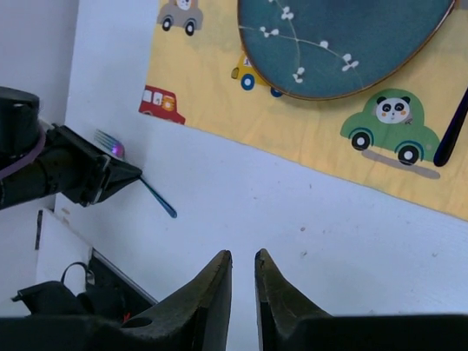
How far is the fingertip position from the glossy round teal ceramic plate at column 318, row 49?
0.26 meters
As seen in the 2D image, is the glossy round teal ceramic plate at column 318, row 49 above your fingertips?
yes
